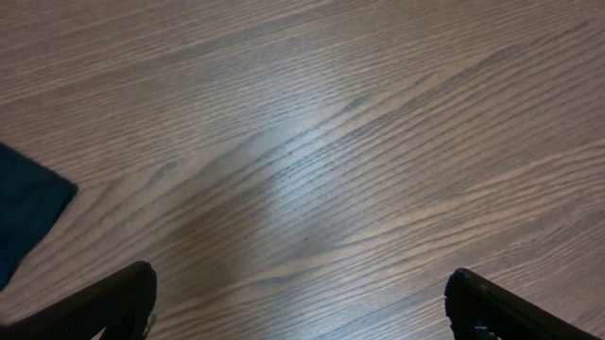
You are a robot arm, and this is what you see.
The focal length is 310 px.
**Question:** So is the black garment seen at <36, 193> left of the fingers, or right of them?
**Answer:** left

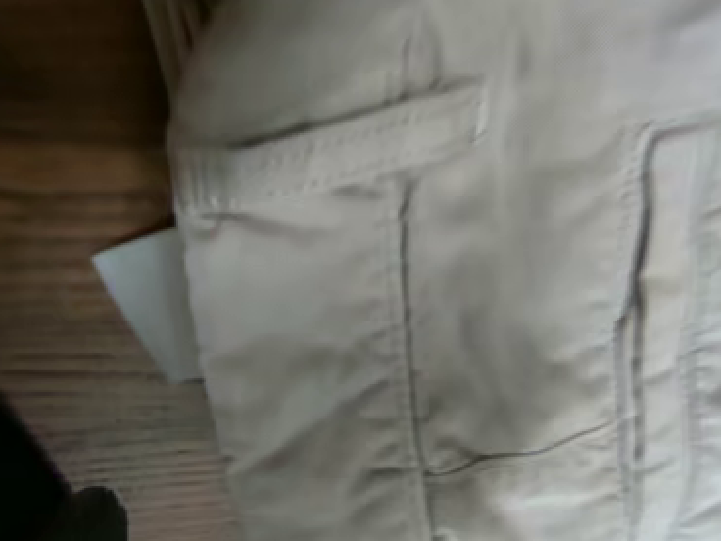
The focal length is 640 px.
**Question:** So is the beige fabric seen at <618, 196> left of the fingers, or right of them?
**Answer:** right

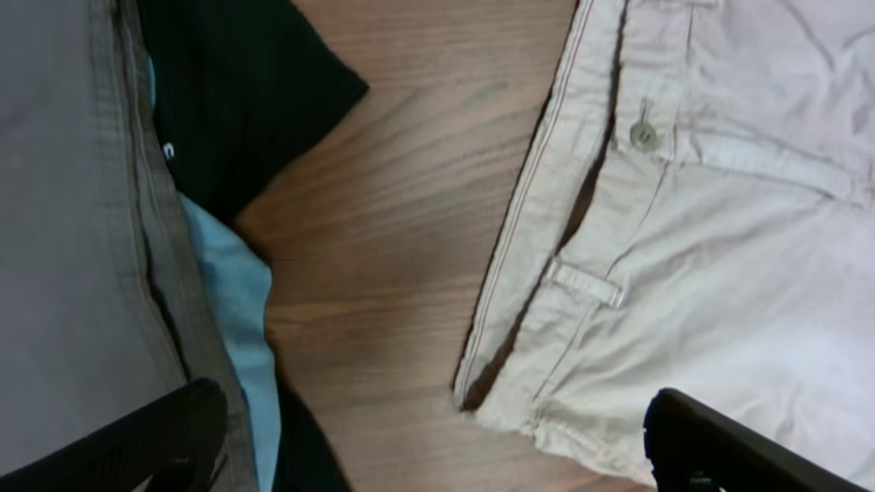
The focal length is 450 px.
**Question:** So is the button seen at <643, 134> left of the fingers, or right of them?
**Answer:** right

